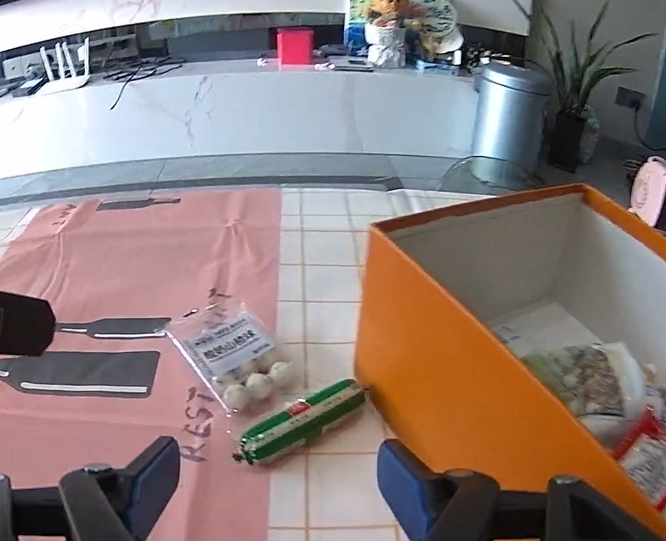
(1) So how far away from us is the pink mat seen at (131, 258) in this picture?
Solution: 42.6 cm
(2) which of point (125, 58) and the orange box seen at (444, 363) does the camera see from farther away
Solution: point (125, 58)
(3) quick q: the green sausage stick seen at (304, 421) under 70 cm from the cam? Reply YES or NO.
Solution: YES
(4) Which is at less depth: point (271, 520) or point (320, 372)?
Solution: point (271, 520)
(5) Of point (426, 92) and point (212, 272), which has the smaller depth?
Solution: point (212, 272)
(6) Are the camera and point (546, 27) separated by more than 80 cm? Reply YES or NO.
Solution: YES
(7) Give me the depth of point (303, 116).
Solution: 165.6 cm
